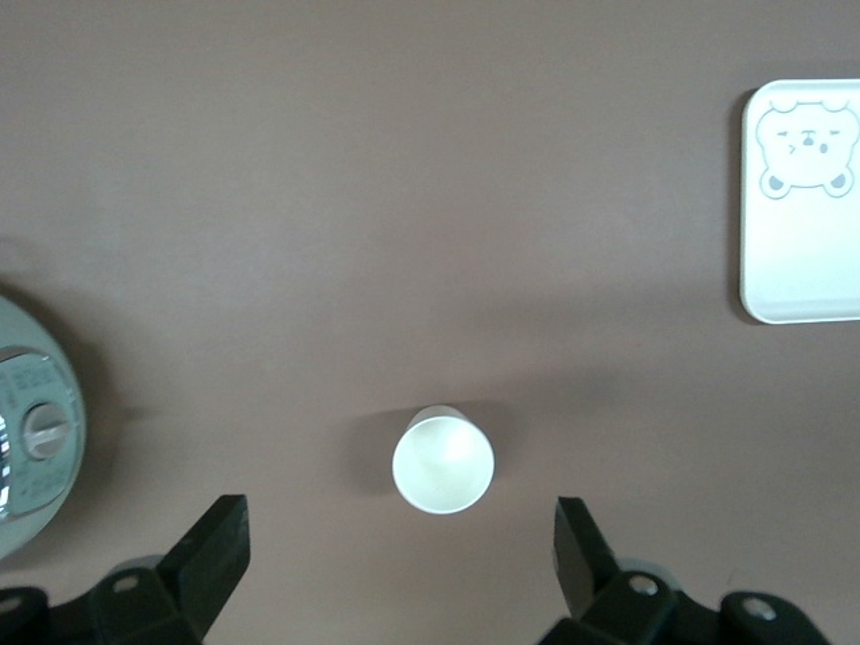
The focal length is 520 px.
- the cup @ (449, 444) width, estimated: 7.7 cm
